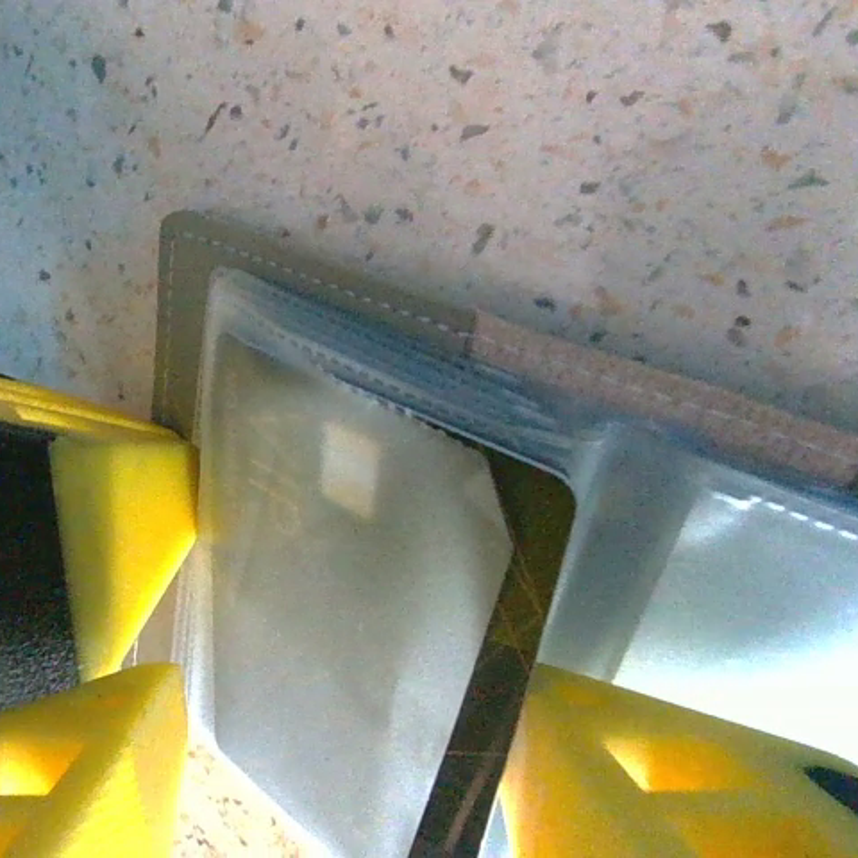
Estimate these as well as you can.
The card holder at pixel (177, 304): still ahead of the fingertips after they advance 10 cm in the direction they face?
no
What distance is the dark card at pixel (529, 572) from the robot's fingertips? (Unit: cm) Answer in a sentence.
I'd put it at 3.0 cm.
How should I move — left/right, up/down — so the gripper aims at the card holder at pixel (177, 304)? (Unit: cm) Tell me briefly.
Roughly 2.8 cm to the left and 3.8 cm up.
